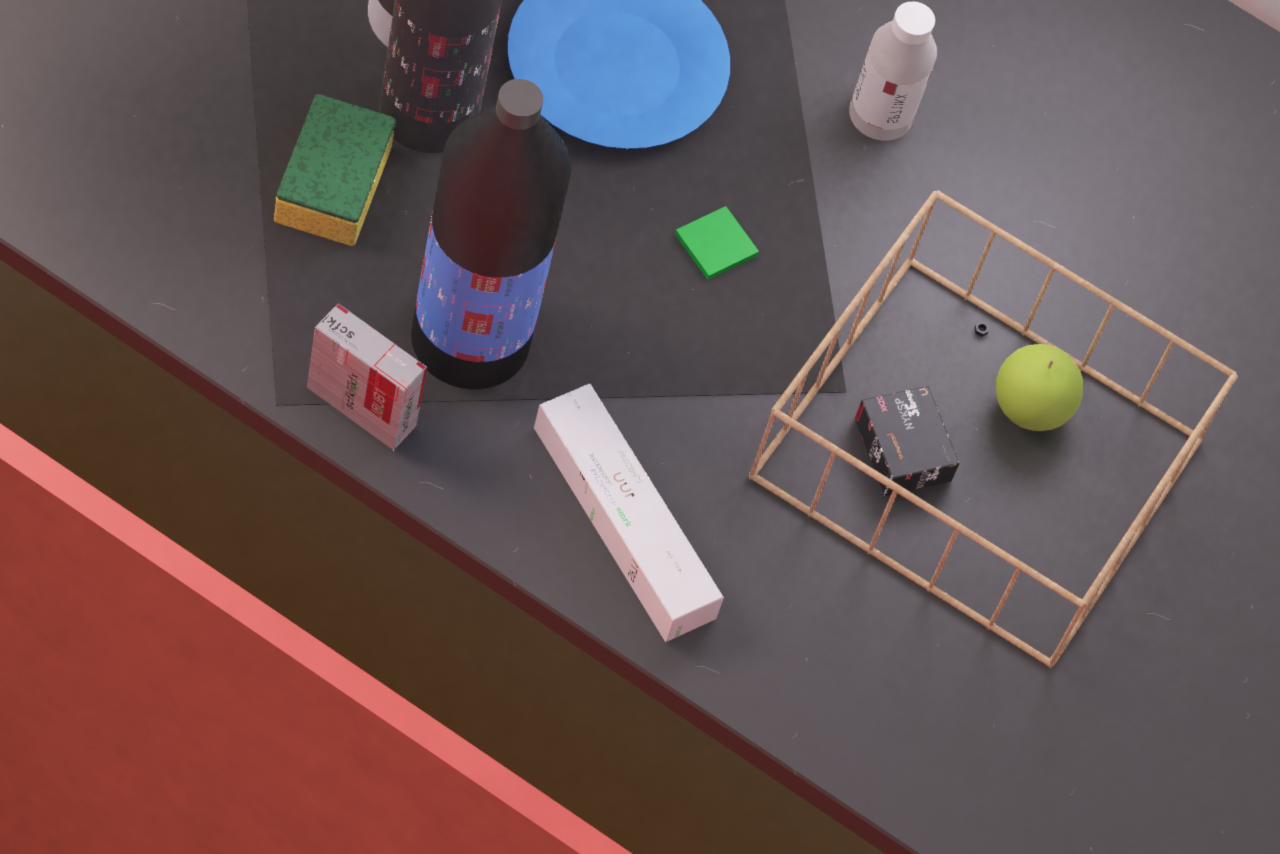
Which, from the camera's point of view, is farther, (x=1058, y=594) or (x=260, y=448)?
(x=260, y=448)

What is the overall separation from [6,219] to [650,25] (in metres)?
0.524

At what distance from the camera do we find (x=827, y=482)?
275.0cm

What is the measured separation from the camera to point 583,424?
2703 mm

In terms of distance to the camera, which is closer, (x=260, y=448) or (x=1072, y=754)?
(x=1072, y=754)

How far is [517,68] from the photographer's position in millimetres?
2871

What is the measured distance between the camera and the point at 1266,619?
9.012ft

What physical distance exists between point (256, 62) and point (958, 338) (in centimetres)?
57.0

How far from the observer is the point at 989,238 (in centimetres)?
277.4

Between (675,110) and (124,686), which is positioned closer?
(124,686)

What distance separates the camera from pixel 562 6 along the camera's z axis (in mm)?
2912

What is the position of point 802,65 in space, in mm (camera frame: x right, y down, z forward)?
(126, -281, 2932)

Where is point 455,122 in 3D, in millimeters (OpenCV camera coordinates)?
(-138, -227, 2811)

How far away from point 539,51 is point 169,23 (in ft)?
0.925

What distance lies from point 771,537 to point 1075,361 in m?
0.285

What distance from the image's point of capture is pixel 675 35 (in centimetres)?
291.9

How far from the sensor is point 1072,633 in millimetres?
2711
